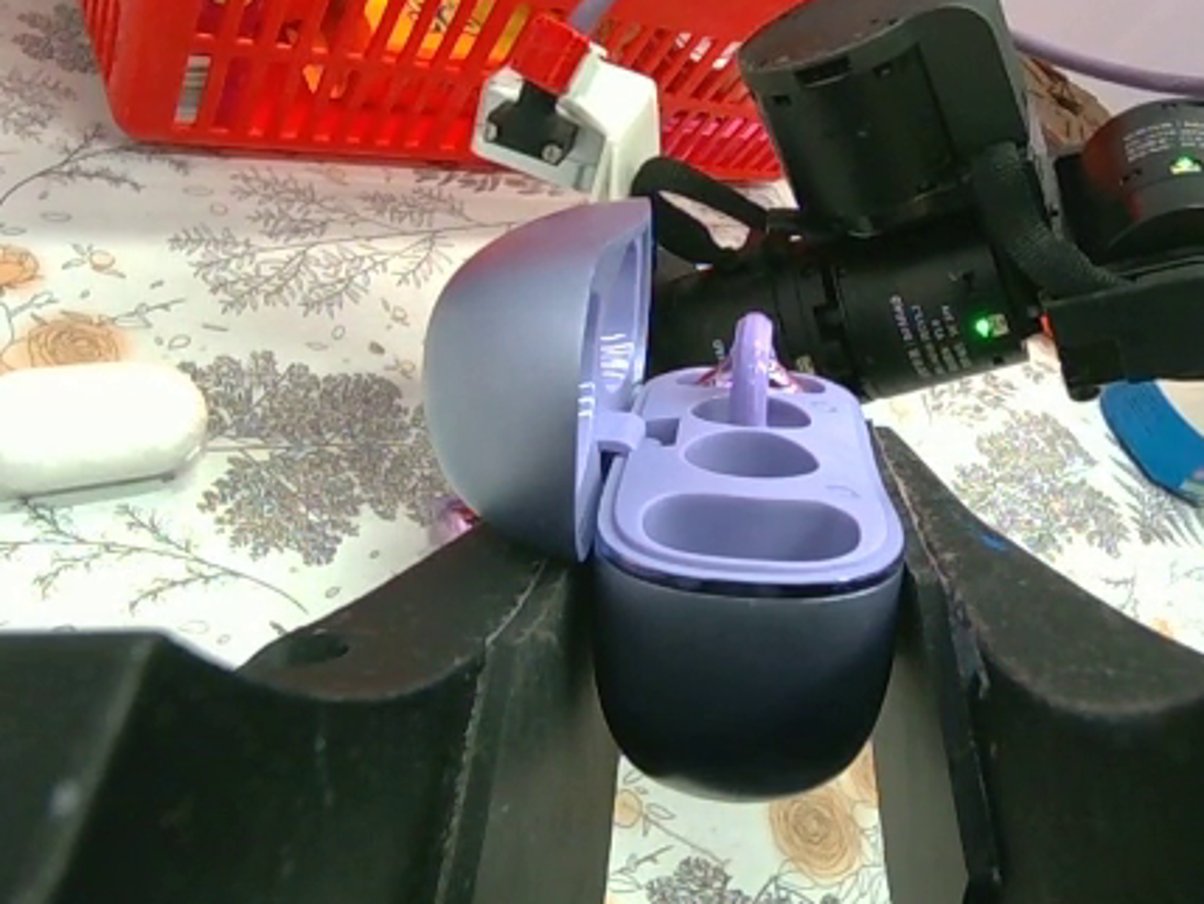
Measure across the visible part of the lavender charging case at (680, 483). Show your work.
Actual size ≈ 5.4 cm
Edges: (515, 231), (856, 753)
Size in the image = √((856 - 515)² + (753 - 231)²) = 624 px
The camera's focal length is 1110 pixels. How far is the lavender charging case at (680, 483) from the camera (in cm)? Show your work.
Depth = focal length × actual size / size in the image = 1110 × 5.4 / 624 = 9.6 cm
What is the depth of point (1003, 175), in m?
0.292
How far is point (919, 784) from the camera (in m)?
0.094
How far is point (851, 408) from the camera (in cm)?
12.9
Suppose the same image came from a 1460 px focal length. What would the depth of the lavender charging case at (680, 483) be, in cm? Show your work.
Depth = focal length × actual size / size in the image = 1460 × 5.4 / 624 = 12.6 cm
